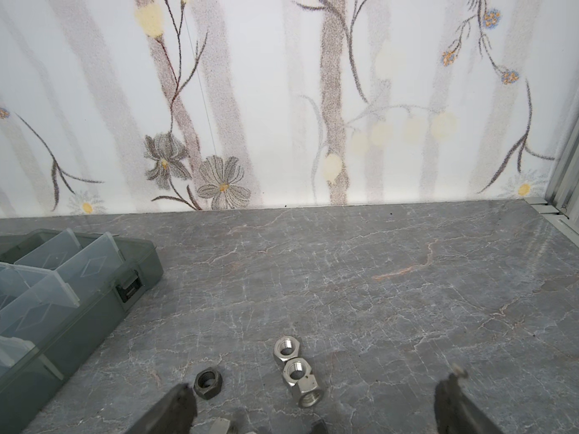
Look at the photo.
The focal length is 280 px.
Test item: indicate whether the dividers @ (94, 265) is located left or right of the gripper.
left
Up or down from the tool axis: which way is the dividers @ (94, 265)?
down
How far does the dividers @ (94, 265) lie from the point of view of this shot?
13.3 inches
